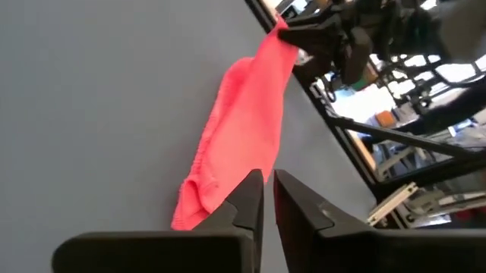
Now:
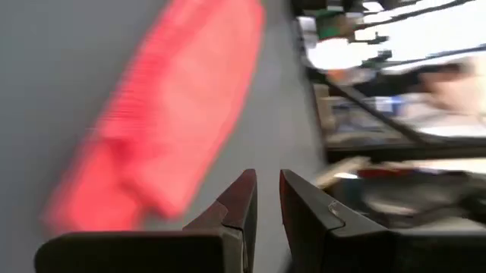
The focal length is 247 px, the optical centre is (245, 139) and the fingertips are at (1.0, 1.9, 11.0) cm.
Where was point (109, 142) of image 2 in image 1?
[189, 183]
